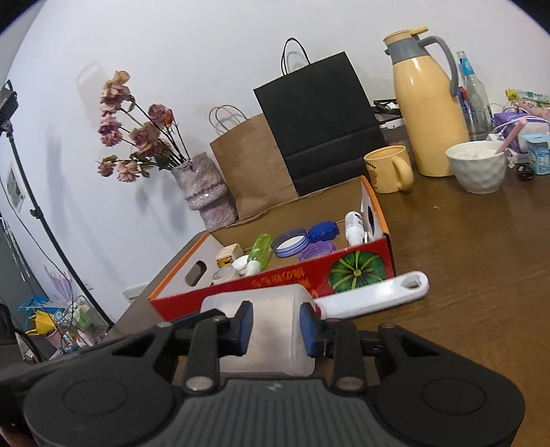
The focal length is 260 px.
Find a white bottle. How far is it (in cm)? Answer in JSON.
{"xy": [354, 221], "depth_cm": 36.9}
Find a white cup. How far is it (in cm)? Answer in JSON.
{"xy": [480, 171], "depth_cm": 28.2}
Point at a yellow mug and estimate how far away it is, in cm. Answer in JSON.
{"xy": [388, 165], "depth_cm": 44.1}
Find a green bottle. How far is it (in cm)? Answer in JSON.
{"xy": [260, 253], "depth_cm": 42.6}
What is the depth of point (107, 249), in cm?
114.7
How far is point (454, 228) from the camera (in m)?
0.28
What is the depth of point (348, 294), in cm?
24.5
